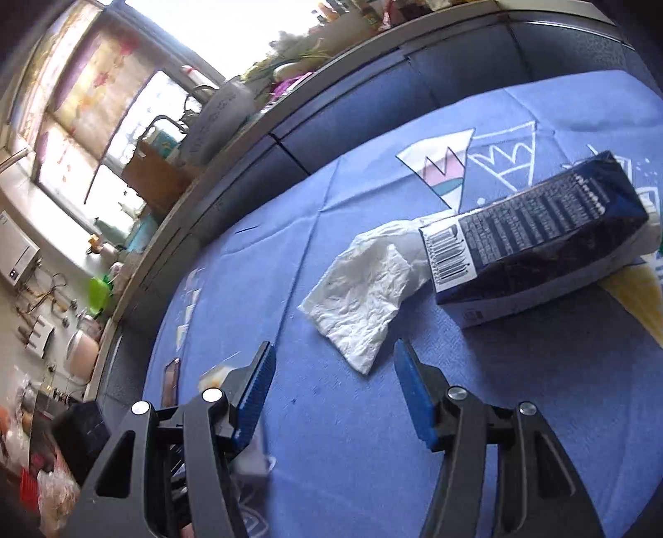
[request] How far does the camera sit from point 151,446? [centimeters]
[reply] 4.9 cm
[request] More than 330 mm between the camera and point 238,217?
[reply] yep
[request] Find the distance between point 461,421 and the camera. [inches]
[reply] 2.4 in
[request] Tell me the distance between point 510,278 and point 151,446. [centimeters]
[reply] 14.1 cm
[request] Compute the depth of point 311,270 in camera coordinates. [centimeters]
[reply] 24.9 cm
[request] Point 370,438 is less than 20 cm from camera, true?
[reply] yep
